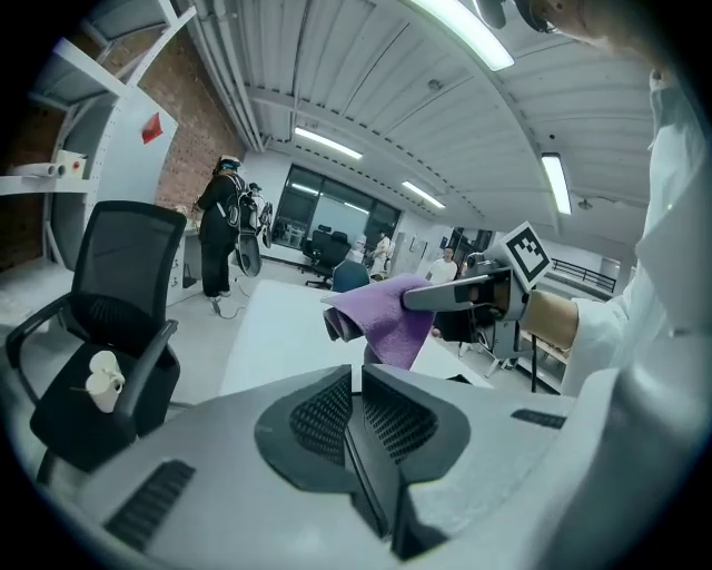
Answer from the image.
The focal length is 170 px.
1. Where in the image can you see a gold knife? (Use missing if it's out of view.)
missing
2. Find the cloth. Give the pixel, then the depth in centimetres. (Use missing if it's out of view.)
column 383, row 318, 18 cm
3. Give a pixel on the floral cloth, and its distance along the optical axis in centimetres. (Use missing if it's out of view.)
missing
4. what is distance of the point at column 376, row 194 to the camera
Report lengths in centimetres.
464 cm
